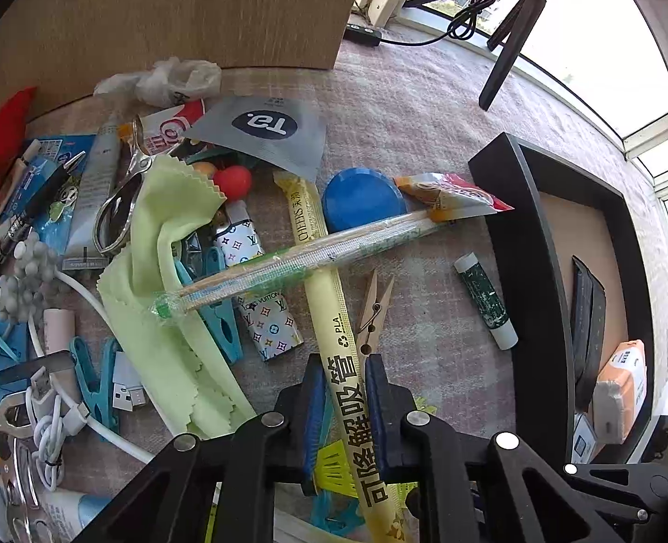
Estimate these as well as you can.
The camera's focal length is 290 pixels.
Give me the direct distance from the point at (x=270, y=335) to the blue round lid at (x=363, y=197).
8.8 cm.
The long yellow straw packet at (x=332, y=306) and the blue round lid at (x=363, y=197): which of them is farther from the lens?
The blue round lid.
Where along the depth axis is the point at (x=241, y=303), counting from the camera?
13.1 cm.
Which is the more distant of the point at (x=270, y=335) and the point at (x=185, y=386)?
The point at (x=270, y=335).
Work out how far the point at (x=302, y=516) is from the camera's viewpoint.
11.7 cm.
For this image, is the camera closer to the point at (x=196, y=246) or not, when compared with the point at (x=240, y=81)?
Yes.
